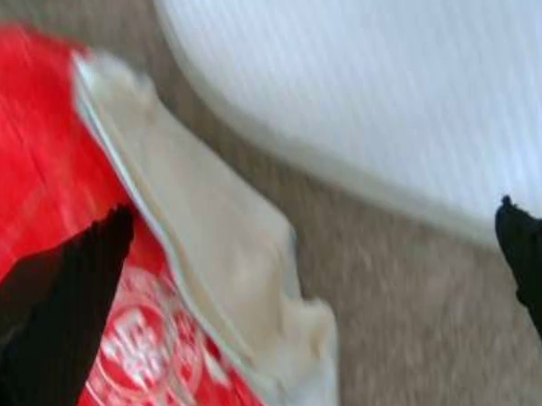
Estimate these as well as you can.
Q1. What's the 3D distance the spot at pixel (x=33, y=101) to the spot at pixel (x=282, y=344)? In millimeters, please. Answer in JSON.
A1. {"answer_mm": 94}

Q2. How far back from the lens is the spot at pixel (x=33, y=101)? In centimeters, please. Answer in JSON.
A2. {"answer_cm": 13.4}

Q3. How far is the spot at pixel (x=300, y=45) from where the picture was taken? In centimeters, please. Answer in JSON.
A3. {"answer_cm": 14.5}

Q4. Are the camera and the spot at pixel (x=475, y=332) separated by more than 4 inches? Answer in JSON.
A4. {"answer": true}

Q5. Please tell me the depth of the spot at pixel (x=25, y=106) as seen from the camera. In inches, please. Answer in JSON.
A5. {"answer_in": 5.3}

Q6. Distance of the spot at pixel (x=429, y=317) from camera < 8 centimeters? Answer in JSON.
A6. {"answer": false}

